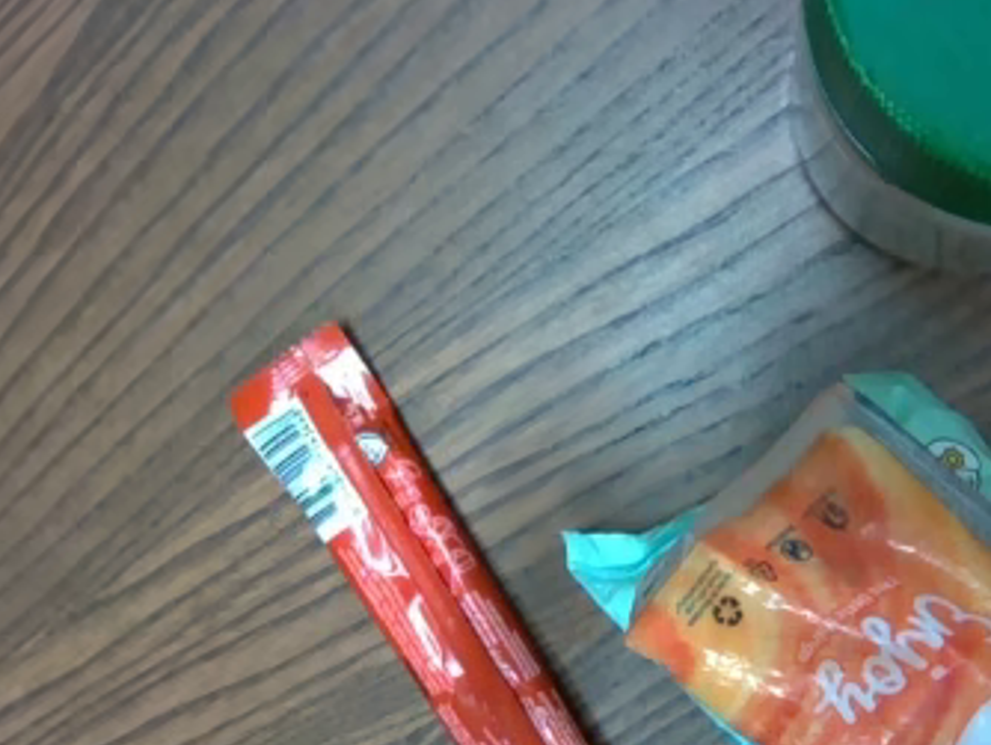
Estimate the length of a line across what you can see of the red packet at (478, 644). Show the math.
True span ≈ 2.7 cm
Edges: (419, 682), (519, 618)
Span in the image = √((519 - 419)² + (682 - 618)²) = 119 px
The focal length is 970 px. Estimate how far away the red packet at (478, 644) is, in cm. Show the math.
Depth = focal length · true span / span in the image = 970 · 2.7 / 119 = 22.0 cm
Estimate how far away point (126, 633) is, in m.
0.256
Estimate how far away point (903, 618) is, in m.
0.144
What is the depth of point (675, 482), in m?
0.206
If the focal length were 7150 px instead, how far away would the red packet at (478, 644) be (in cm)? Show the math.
Depth = focal length · true span / span in the image = 7150 · 2.7 / 119 = 162.2 cm
